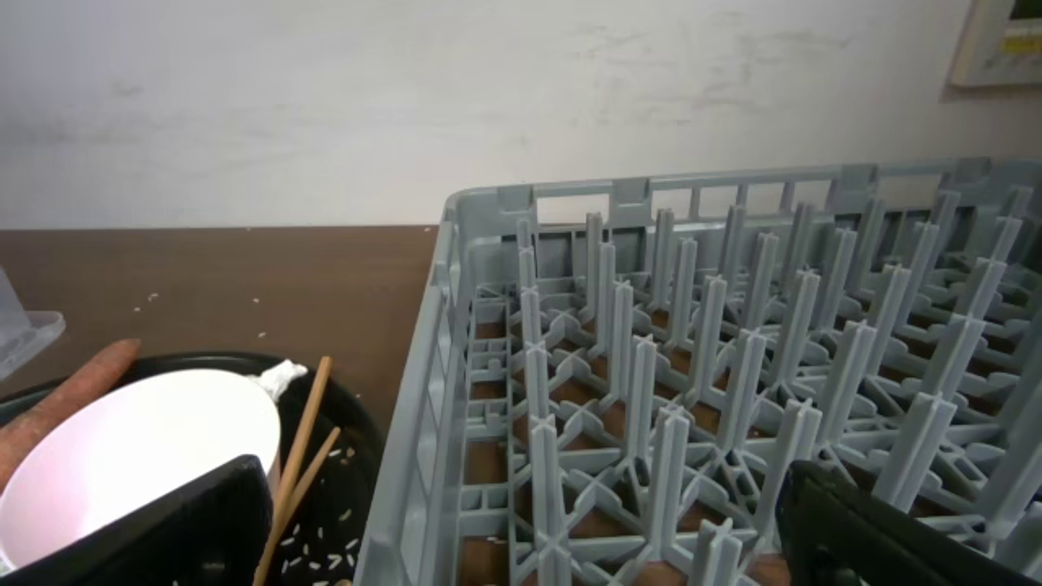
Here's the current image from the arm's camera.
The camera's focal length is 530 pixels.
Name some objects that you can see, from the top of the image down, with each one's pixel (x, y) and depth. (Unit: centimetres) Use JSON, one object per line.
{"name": "brown sausage", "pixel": [100, 373], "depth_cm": 36.6}
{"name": "crumpled white tissue", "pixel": [275, 380], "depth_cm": 36.1}
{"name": "gray plastic dish rack", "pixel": [619, 381], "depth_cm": 33.7}
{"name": "white bowl", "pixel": [137, 443], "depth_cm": 29.8}
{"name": "wooden chopstick", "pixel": [290, 472], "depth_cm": 29.1}
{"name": "black round tray", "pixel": [328, 528], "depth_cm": 28.1}

